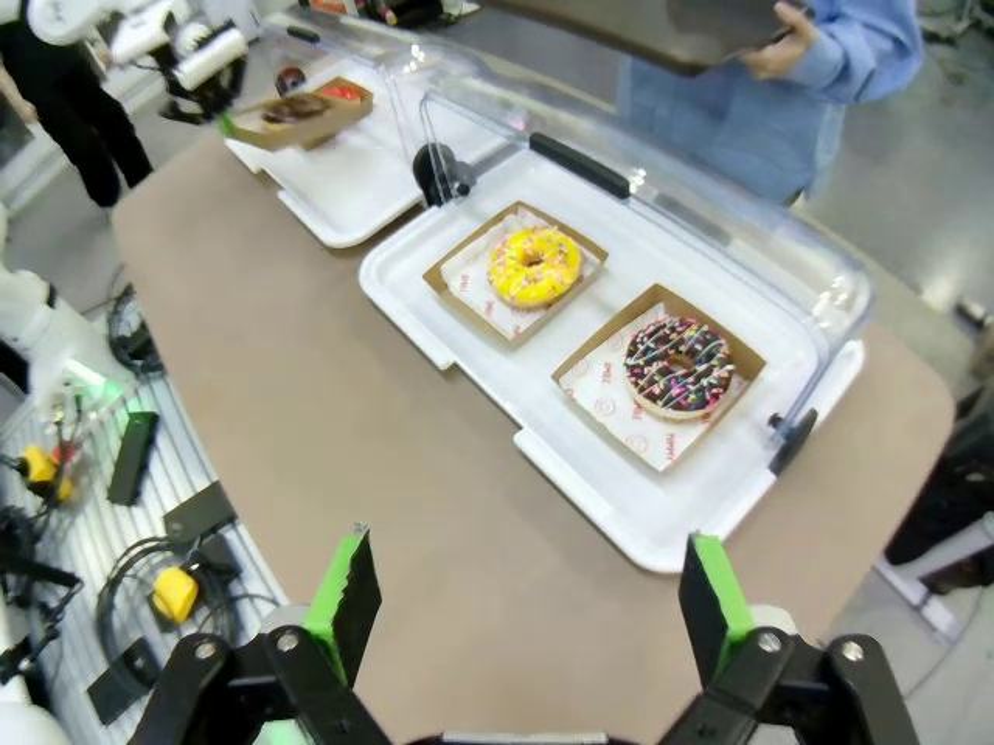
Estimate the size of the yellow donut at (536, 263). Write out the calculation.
Actual span: about 9.0 cm
Edge pixels: (490, 268), (580, 268)
Apparent span = 580 - 490 = 90 px
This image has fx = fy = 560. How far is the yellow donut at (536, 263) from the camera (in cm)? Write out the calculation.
Distance = focal length * actual span / apparent span = 560 * 9.0 / 90 = 56.0 cm
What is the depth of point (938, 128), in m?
1.857
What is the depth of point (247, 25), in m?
3.208
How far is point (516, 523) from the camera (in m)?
0.456
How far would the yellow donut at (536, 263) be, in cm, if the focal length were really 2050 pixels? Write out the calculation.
Distance = focal length * actual span / apparent span = 2050 * 9.0 / 90 = 205.0 cm
